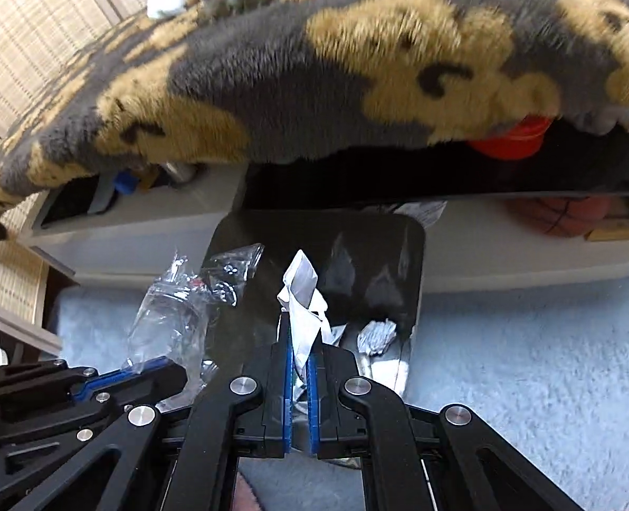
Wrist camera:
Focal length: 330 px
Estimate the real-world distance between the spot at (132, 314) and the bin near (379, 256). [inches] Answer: 21.1 in
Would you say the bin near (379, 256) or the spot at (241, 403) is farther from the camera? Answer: The bin near (379, 256)
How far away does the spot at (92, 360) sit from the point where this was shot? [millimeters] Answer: 541 mm
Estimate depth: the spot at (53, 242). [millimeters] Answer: 472 mm
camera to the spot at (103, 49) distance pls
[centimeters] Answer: 33.3 cm
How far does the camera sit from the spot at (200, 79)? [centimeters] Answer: 15.6 cm
